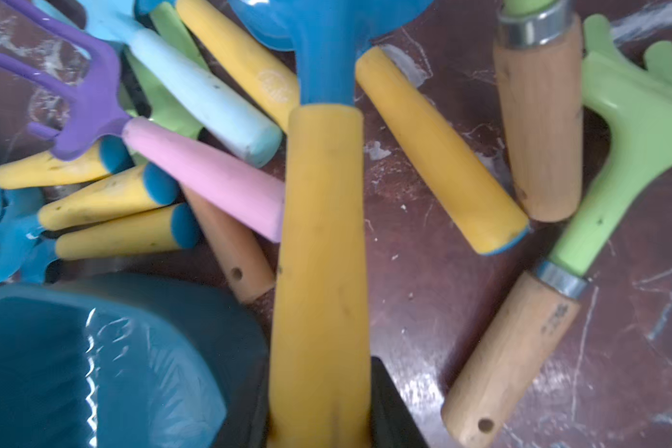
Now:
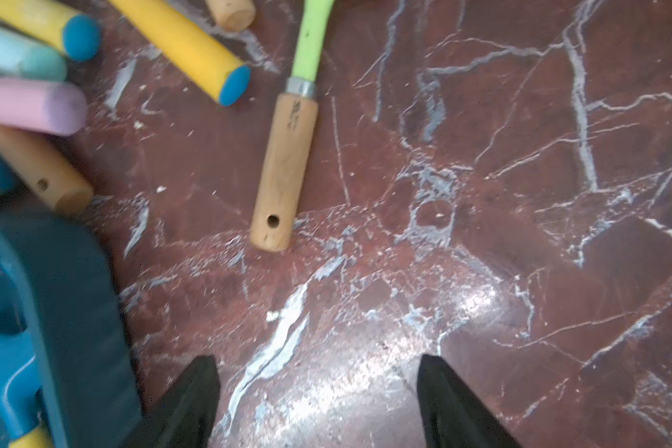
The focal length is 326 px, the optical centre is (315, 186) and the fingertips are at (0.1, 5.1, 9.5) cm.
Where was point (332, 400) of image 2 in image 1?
out of view
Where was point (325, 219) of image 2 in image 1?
[534, 420]
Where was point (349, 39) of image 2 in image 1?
[649, 226]
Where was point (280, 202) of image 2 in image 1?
[501, 408]
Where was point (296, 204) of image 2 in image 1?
[514, 407]
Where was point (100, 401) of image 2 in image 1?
out of view
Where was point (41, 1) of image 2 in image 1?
[285, 77]
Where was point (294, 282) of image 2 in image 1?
out of view
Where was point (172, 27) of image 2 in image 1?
[453, 160]
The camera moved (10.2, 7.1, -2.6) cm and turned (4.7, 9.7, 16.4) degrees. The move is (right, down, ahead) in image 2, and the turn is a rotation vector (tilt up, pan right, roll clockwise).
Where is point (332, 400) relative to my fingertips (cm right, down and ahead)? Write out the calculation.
In image 1: out of view, so can't triangulate
Depth ~ 19.7 cm
Right of the camera ~ 1.0 cm
Down from the camera ~ 12.1 cm
Offset = (right, down, depth) - fingertips = (1.0, 12.1, 19.7) - (0.1, 5.1, 9.5) = (0.9, 7.0, 10.2) cm
Between the fingers? no
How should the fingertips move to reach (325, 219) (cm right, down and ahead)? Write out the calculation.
In image 1: (534, 420)
Lens distortion: small
Corrected for the turn = (534, 420) rotated by (-4.7, -9.7, -16.4) degrees = (526, 372)
Shift in x = 526 - 325 = 201 px
Pixels from centre = 526 - 315 = 211 px
Depth = (focal length * move right - pixels from centre * move ahead) / shift = (326 * 10.2 - 211 * (-2.6)) / 201 = (3325.2 - (-548.6)) / 201 = 3873.8 / 201 = 19.3 cm
Right of the camera ~ 0.6 cm
Down from the camera ~ 1.8 cm
Offset = (right, down, depth) - fingertips = (0.6, 1.8, 19.3) - (0.1, 5.1, 9.5) = (0.5, -3.3, 9.8) cm
Between the fingers? no
